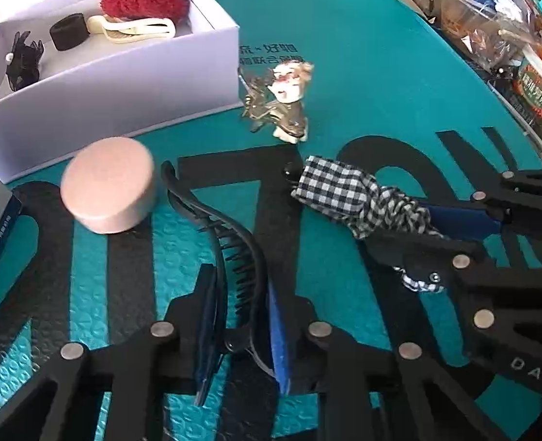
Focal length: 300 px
the open white box at 109,91-the black bow clip at 24,57 closer to camera - The open white box.
lens-to-spot at pixel 363,290 distance - 137 millimetres.
the pink round tin at 108,185 observed depth - 128 millimetres.
nearer the camera, the cream clip at 133,25 or the long black hair clip at 230,246 - The long black hair clip.
the spot at pixel 102,125 compared to the spot at pixel 434,237, nearer - The spot at pixel 434,237.
shallower of the spot at pixel 14,278 and the spot at pixel 87,123 - The spot at pixel 14,278.
the spot at pixel 170,208 observed depth - 149 millimetres.
the spot at pixel 158,164 range from camera - 161 millimetres.
